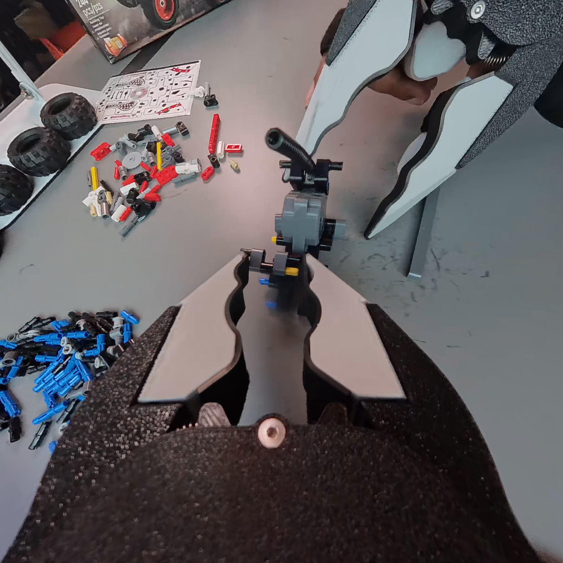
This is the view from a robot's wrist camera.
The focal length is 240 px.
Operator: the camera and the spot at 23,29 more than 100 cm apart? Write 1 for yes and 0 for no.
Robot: 1
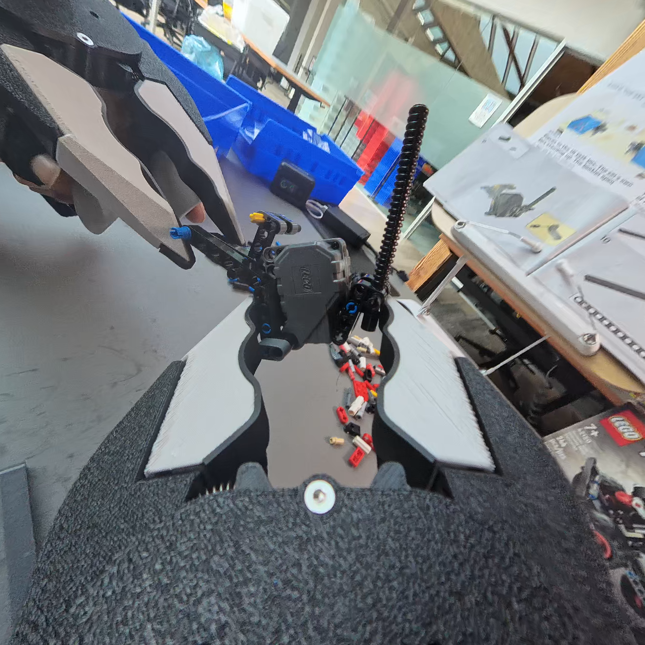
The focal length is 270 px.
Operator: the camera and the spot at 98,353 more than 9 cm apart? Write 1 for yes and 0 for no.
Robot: 1
